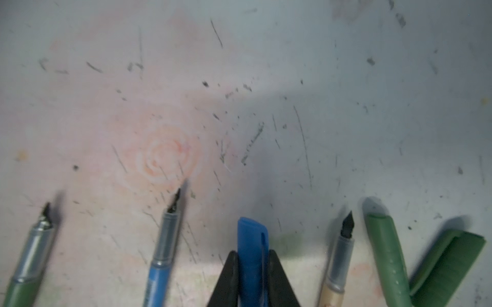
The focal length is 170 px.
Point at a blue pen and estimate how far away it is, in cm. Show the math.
Position in the image: (162, 246)
Edges: (156, 244), (176, 248)
Size in pixels = sqrt((176 - 156)**2 + (248 - 244)**2) = 20 px
Physical size ~ 1.2 cm
Distance from the camera = focal length * physical size / size in pixels = 170 * 1.2 / 20 = 10.2 cm
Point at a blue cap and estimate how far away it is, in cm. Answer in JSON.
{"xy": [251, 239], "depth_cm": 8.8}
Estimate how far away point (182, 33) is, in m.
0.11
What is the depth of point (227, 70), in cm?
11.1
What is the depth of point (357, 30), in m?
0.11
